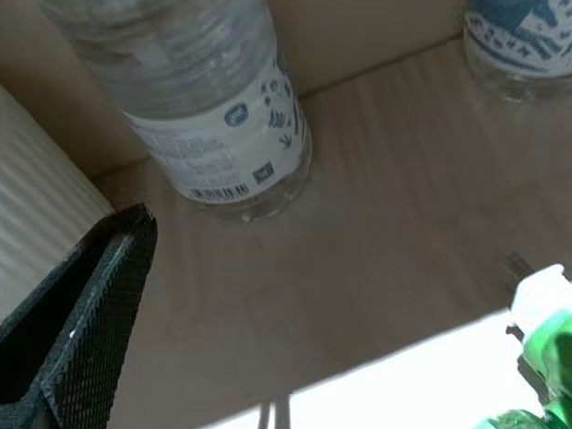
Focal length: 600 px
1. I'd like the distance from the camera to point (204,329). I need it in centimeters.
That's 26.9 centimeters.
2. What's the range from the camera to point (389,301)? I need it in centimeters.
Point (389,301) sits about 25.3 centimeters away.
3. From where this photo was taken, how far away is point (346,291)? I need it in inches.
I'd estimate 10.2 inches.
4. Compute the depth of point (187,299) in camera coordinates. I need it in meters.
I'd estimate 0.278 meters.
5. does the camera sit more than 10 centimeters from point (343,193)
yes
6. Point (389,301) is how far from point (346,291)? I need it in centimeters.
Roughly 2.0 centimeters.
